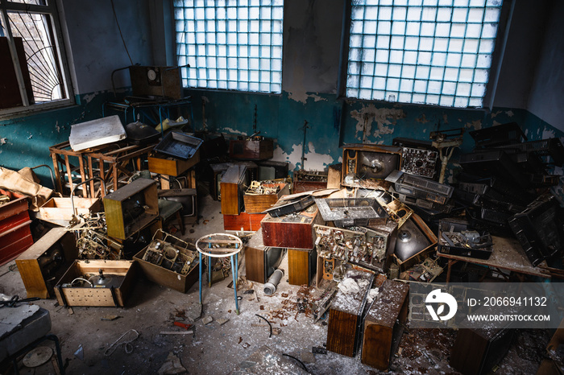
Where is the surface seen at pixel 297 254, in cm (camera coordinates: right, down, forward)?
(23, 100, 518)

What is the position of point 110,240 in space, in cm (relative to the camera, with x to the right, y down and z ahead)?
(-265, 82, 541)

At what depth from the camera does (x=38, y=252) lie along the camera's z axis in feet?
16.0

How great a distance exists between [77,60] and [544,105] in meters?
8.83

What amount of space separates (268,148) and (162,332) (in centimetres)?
512

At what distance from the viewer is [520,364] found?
4.09m

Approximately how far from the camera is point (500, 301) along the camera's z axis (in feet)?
14.6

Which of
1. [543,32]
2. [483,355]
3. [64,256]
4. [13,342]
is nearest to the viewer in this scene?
[13,342]

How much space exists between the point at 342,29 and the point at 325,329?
611 centimetres

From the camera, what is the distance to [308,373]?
3.60 m

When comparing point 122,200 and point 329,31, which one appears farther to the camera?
point 329,31

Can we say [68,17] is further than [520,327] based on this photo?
Yes

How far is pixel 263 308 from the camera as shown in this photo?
493cm

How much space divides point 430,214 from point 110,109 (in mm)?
7279

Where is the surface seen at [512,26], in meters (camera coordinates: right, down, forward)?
(4.33, -3.01, 6.54)

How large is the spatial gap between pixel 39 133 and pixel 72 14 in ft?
8.40

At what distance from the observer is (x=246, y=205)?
6207 millimetres

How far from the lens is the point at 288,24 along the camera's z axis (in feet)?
25.8

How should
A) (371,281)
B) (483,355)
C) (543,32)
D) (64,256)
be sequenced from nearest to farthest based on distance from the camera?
1. (483,355)
2. (371,281)
3. (64,256)
4. (543,32)

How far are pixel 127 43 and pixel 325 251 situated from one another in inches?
280

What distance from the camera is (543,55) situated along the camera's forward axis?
6180mm

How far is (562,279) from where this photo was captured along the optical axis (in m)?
4.21
